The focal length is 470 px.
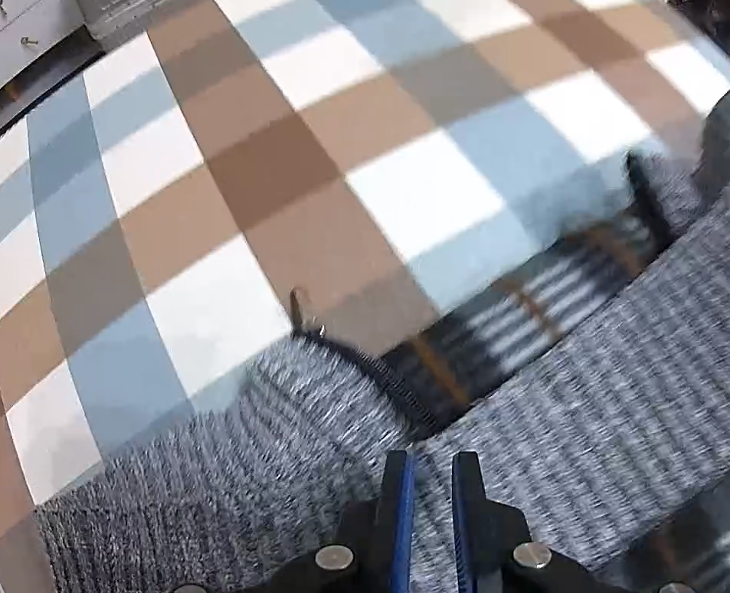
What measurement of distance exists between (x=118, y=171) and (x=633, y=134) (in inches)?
11.69

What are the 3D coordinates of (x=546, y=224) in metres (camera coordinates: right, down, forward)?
(0.084, -0.035, 0.212)

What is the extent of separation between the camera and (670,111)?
0.23 metres

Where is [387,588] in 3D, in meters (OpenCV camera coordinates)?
(0.003, 0.048, 0.069)

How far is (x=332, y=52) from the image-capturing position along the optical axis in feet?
0.88

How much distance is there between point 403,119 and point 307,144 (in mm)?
52

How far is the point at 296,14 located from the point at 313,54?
52 mm

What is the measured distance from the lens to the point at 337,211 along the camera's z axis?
225mm

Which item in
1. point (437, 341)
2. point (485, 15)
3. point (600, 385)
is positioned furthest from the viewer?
point (485, 15)

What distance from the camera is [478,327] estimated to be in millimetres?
186

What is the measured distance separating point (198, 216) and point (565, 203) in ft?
0.60

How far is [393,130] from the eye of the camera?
240mm

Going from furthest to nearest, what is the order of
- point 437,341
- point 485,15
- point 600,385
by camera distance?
point 485,15 > point 437,341 > point 600,385

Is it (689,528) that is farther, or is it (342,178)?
(342,178)

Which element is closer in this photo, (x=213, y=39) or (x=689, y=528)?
(x=689, y=528)

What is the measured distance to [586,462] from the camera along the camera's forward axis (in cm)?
12.4

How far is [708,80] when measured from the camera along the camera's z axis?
0.24 meters

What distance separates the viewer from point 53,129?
0.901 ft

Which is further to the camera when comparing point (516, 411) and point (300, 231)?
point (300, 231)

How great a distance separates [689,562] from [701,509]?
0.91 inches

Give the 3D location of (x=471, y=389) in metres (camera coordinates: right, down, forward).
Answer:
(0.040, 0.035, 0.174)

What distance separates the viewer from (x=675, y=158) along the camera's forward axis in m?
0.22

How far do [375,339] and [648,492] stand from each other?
0.401ft
